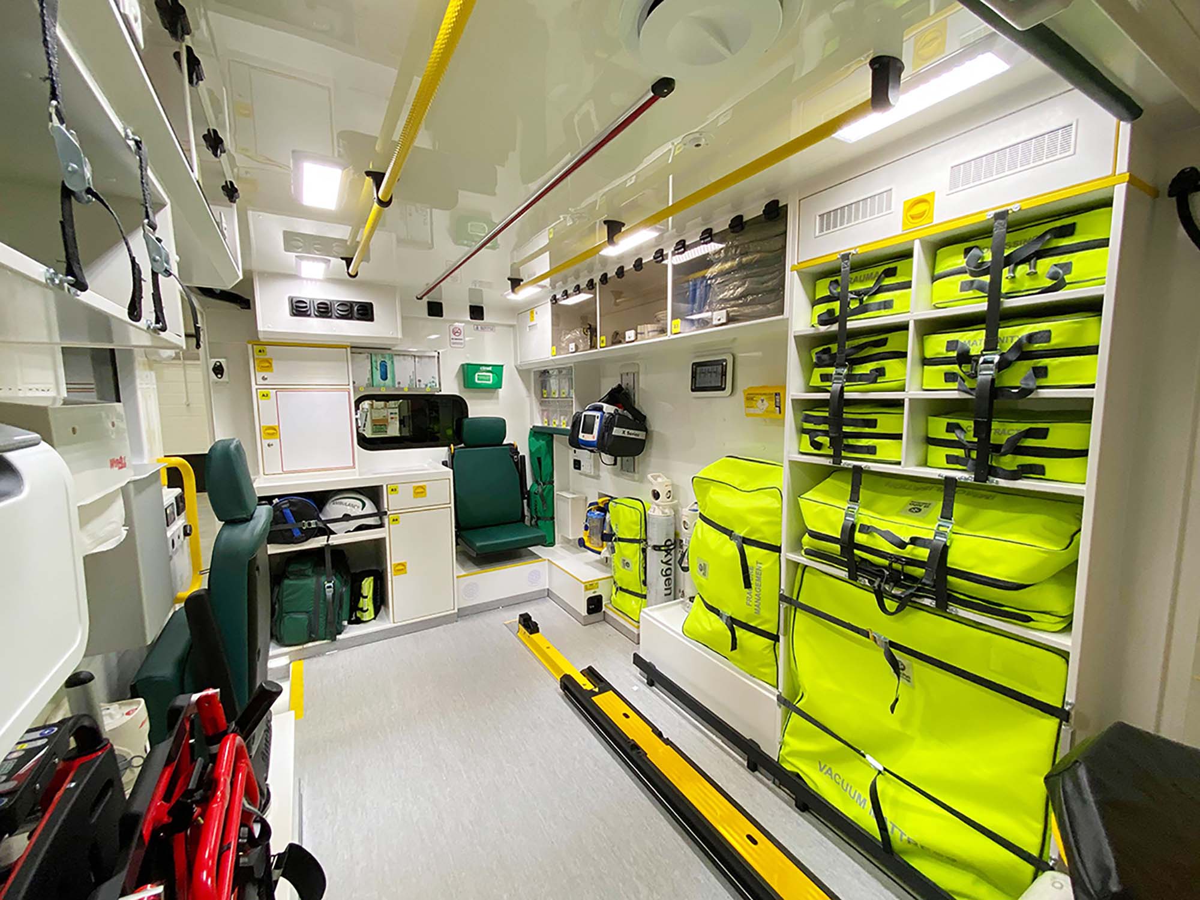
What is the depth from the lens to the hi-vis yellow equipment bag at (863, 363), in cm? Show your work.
Edges: (812, 360), (907, 360)
Real span across the view ≈ 34.9 cm
Span in the image = 907 - 812 = 95 px
Focal length ≈ 460 px
Distance = focal length × real span / span in the image = 460 × 34.9 / 95 = 169.0 cm
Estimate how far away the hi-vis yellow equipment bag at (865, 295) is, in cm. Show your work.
Edges: (813, 300), (911, 284)
Real span across the view ≈ 35.8 cm
Span in the image = √((911 - 813)² + (300 - 284)²) = 99 px
Distance = focal length × real span / span in the image = 460 × 35.8 / 99 = 166.3 cm
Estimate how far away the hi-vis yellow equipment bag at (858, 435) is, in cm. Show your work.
Edges: (800, 429), (902, 435)
Real span across the view ≈ 38.5 cm
Span in the image = √((902 - 800)² + (435 - 429)²) = 102 px
Distance = focal length × real span / span in the image = 460 × 38.5 / 102 = 173.6 cm
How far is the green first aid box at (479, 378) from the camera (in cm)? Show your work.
Edges: (461, 376), (503, 377)
Real span across the view ≈ 38.8 cm
Span in the image = √((503 - 461)² + (377 - 376)²) = 42 px
Distance = focal length × real span / span in the image = 460 × 38.8 / 42 = 425.0 cm
